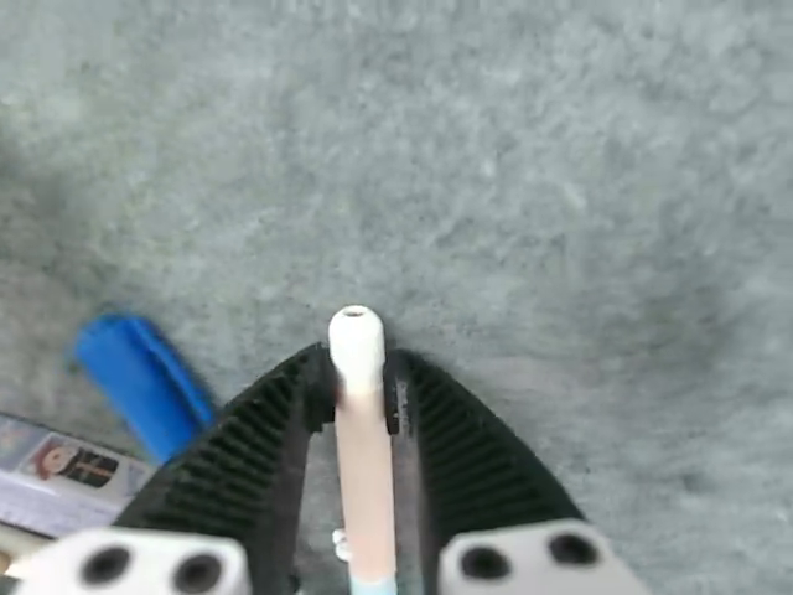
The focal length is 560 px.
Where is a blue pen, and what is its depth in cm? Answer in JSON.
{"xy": [122, 352], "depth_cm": 11.9}
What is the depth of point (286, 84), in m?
0.103
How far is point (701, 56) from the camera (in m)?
0.096
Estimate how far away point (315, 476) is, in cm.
13.7
